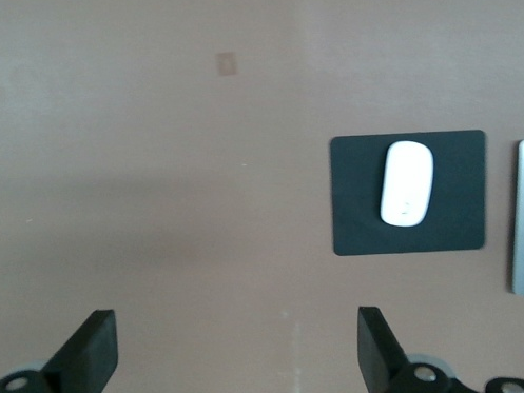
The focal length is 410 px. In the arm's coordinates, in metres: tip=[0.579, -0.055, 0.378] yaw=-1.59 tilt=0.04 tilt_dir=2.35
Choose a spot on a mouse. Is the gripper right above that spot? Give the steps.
Mouse: at (410, 164)
Spot straight below the gripper: (265, 174)
Error right in the picture ~ 0.187 m
Error up in the picture ~ 0.012 m
Picture right, in the arm's axes = (cos(yaw), sin(yaw)) = (cos(-1.59), sin(-1.59)) = (-0.019, -1.000)
Picture up, in the arm's axes = (-sin(yaw), cos(yaw)) = (1.000, -0.019)
Move = error right * picture right + error up * picture up = 0.187 * (-0.019, -1.000) + 0.012 * (1.000, -0.019) = (0.008, -0.187) m
Goal = tip + move = (0.579, -0.055) + (0.008, -0.187) = (0.587, -0.242) m
Distance to move = sqrt(0.008**2 + (-0.187)**2) = 0.187 m
Lined up (within 0.02 m)? 0.187 >= 0.02, so no
